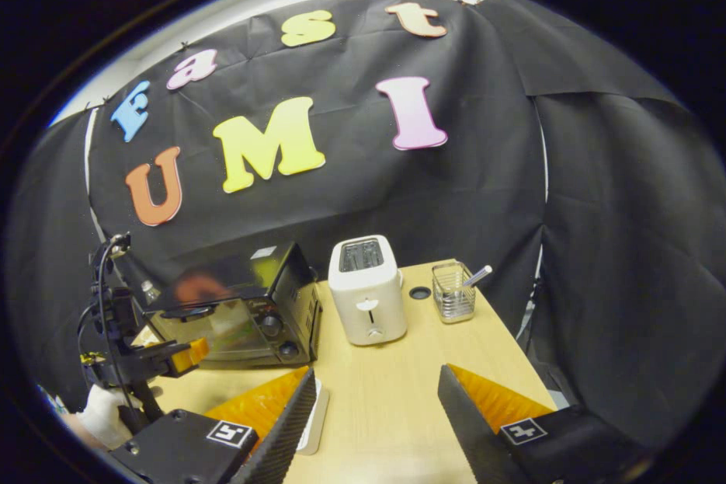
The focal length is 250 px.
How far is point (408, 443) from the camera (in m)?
0.266
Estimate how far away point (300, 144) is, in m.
0.619
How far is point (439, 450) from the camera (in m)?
0.244
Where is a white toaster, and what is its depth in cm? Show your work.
Location: (366, 275)
Edges: (333, 298), (401, 283)
Size in the image = √((401 − 333)² + (298 − 283)²) = 70 px
True size ≈ 11.9 cm
Distance = focal length × true size ÷ size in the image = 250 × 11.9 ÷ 70 = 42.5 cm
